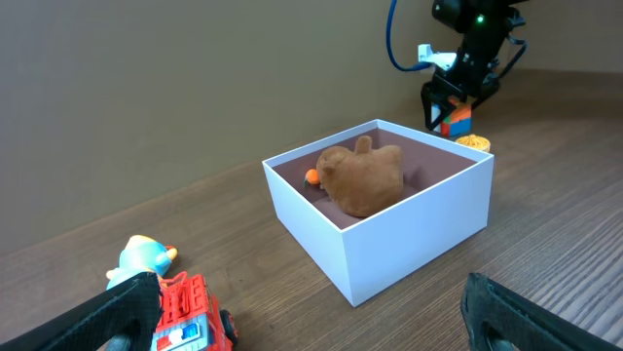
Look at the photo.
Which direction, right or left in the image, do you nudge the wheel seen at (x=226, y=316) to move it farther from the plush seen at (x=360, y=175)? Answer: left
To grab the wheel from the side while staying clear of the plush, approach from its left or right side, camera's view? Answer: left
